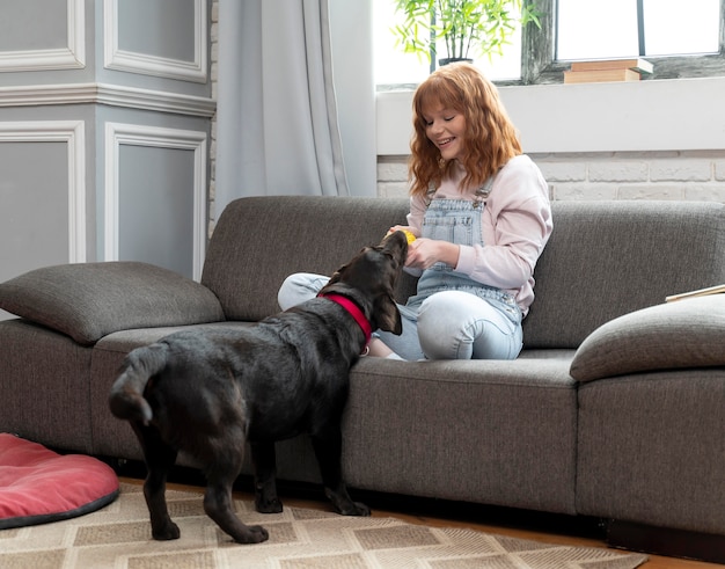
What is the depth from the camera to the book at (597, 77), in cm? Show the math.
Edge pixels: (563, 77), (640, 75)
True size parallel to the image plane ≈ 23.3 cm
Size in the image = √((640 - 563)² + (77 - 75)²) = 77 px
Focal length ≈ 1030 px
Depth = focal length × true size / size in the image = 1030 × 23.3 / 77 = 311.7 cm
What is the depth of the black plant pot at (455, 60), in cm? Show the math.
Edge pixels: (438, 62), (472, 59)
True size parallel to the image plane ≈ 11.4 cm
Size in the image = √((472 - 438)² + (62 - 59)²) = 34 px
Depth = focal length × true size / size in the image = 1030 × 11.4 / 34 = 345.4 cm
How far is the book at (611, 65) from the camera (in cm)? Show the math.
Edge pixels: (571, 64), (653, 66)
True size parallel to the image plane ≈ 24.9 cm
Size in the image = √((653 - 571)² + (66 - 64)²) = 82 px
Depth = focal length × true size / size in the image = 1030 × 24.9 / 82 = 312.8 cm
